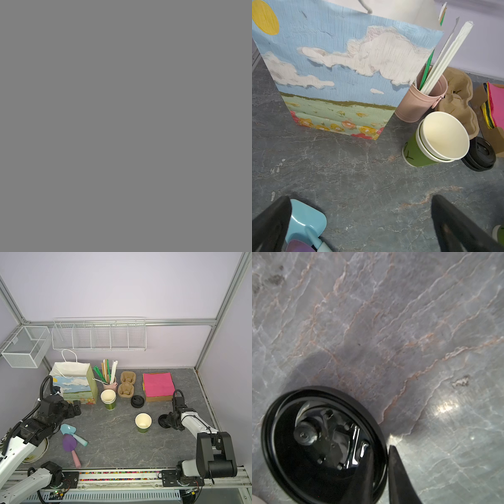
Aligning with the blue scoop at (306, 220). Lateral correction? Vertical correction? Use a full sentence.
The lateral and vertical move bringing the gripper in line with the blue scoop at (306, 220) is 95 millimetres left and 185 millimetres down.
